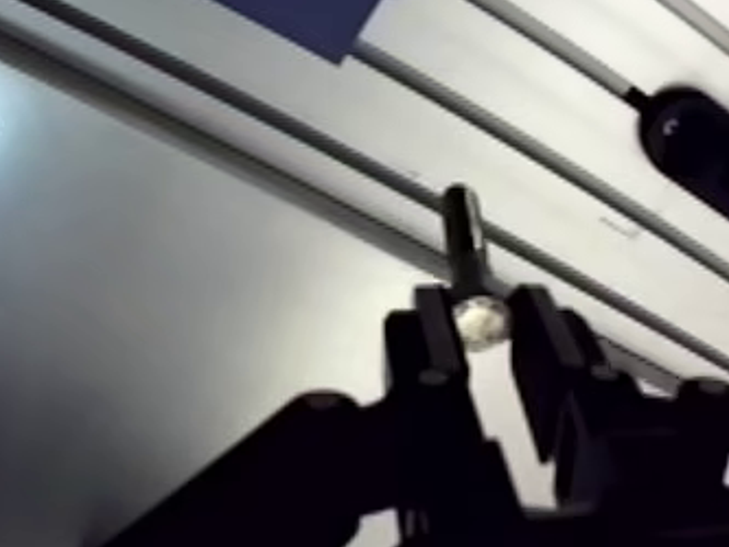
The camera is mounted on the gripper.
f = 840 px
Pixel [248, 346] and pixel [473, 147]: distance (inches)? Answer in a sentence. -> It comes to 6.5 inches.
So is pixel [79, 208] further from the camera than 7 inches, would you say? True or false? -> true
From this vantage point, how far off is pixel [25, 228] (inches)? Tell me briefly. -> Roughly 16.2 inches.
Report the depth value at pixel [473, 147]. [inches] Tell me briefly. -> About 15.8 inches.
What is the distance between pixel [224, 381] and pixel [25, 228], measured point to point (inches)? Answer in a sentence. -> I'd say 5.6 inches.
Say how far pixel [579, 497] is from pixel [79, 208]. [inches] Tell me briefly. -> 13.1 inches or so.
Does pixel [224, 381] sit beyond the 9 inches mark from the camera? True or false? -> true
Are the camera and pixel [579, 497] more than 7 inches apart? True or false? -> false
